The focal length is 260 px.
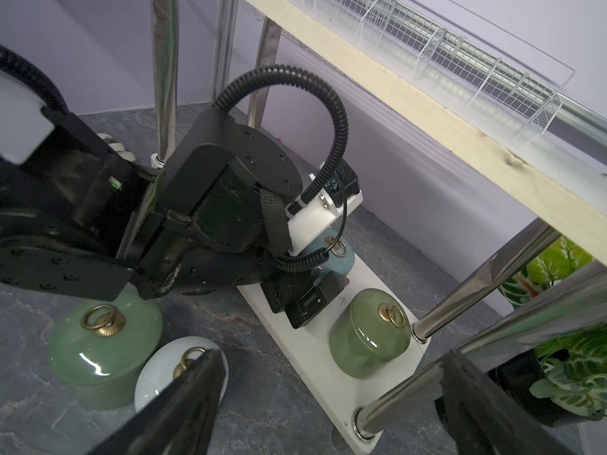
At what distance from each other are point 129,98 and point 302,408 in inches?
28.20

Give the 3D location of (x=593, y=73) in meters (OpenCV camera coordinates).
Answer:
(0.452, -0.223, 0.345)

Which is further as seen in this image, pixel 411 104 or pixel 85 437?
pixel 85 437

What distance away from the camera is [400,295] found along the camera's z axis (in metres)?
0.521

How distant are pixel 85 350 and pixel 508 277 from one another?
0.418m

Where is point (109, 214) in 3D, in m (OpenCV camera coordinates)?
(-0.110, -0.007, 0.158)

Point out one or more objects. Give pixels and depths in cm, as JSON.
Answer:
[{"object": "green canister", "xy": [370, 330], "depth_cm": 27.1}]

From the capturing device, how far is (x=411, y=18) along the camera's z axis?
44.8 centimetres

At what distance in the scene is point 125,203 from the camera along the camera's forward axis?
169 mm

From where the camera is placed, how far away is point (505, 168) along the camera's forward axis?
11.2cm

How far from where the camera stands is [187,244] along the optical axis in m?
0.153

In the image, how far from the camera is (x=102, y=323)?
244 millimetres

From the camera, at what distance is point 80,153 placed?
6.04 inches

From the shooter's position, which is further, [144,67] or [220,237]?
[144,67]

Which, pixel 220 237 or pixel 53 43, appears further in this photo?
pixel 53 43

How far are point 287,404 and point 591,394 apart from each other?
1.001 feet

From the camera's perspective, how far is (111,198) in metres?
0.162
